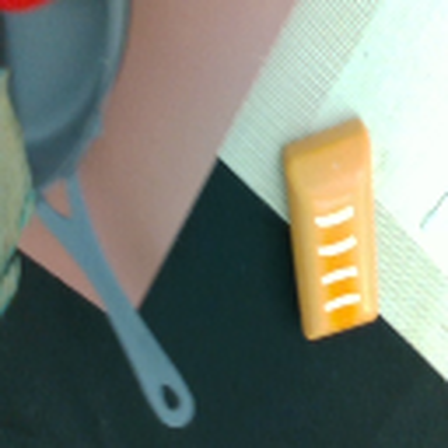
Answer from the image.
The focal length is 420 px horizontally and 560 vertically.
With the gripper opened to 11cm, will the bread loaf at (334, 229) fit between the fingers? Yes or no? Yes.
The dark table at (264, 376) is how far from the camera? Answer in cm. 31.5cm.
What's the depth of the placemat at (376, 89) in this frame? Answer in cm. 25.4cm.
